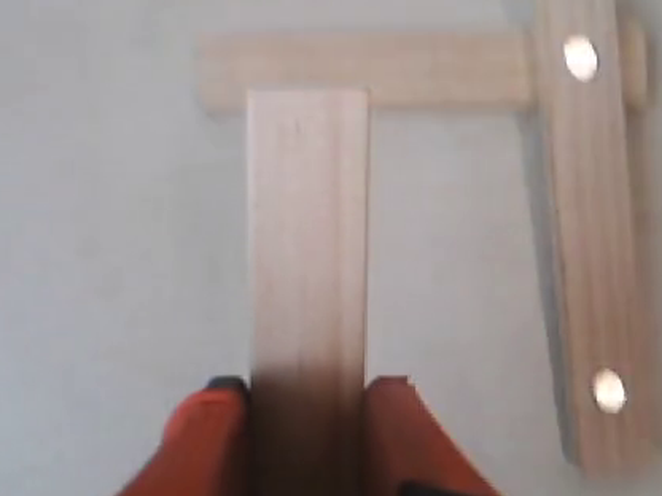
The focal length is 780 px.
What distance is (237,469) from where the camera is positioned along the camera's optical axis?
0.09 meters

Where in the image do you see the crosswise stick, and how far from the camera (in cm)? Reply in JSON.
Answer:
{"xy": [366, 69], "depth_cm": 19.3}

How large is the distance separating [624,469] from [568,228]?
0.188 ft

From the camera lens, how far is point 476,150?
19.6cm

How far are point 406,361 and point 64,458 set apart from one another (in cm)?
8.8

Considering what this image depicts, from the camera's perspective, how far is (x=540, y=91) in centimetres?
18.8

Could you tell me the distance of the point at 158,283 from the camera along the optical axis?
195 mm

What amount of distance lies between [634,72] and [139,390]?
0.14 m

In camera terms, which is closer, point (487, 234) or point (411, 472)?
point (411, 472)

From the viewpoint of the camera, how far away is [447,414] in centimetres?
19.5

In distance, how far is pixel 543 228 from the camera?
0.642 ft

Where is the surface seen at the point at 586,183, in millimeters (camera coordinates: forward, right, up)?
(184, 59, 15)

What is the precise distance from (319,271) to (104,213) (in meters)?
0.11

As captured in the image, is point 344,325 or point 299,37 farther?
point 299,37

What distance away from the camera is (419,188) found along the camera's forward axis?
196 millimetres

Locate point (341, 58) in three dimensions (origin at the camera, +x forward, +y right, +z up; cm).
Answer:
(19.4, 0.3, 4.7)

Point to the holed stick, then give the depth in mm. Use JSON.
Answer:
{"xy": [599, 221], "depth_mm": 184}

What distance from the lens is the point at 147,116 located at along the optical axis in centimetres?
19.6
